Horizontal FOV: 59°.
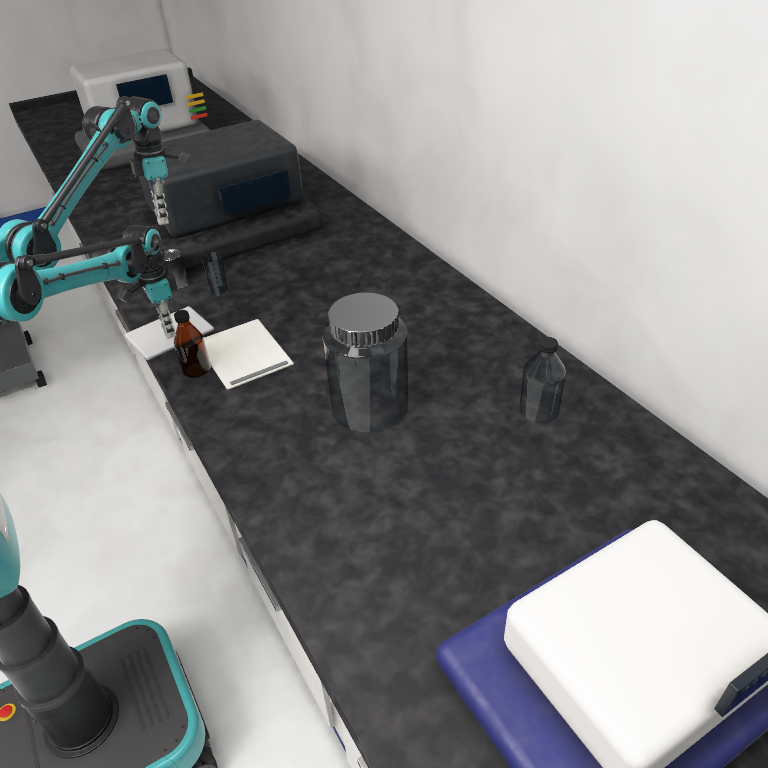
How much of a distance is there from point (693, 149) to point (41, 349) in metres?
3.252

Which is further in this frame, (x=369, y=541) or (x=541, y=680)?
(x=369, y=541)

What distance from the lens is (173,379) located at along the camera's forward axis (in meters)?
1.889

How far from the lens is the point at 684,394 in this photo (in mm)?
1689

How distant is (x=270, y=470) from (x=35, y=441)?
1914mm

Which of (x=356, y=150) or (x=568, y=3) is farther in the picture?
(x=356, y=150)

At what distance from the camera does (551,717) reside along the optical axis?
1101mm

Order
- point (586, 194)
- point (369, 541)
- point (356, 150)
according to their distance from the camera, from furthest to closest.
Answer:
point (356, 150)
point (586, 194)
point (369, 541)

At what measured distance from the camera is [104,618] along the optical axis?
7.727 ft

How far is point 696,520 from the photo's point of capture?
1.456m

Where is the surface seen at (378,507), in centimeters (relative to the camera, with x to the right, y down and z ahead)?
(-1.2, 27.4, 151.8)

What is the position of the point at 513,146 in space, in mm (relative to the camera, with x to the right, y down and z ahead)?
(361, -661, 1903)

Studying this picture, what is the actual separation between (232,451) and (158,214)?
628mm

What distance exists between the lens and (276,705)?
2103 mm

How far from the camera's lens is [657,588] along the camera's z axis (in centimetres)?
113.5

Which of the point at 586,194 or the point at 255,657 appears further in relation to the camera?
the point at 255,657

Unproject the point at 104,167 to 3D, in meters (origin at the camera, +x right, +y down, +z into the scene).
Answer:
(-1.220, -0.945, 2.983)

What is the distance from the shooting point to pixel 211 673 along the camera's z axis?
7.184 ft

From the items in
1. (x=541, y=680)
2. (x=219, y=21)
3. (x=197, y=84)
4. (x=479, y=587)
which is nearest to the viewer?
(x=541, y=680)

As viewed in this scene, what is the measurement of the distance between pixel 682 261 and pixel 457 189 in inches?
34.43

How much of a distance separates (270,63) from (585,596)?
2.863m

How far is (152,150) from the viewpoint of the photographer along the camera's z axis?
1624 mm

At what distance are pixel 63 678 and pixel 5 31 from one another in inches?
152.08
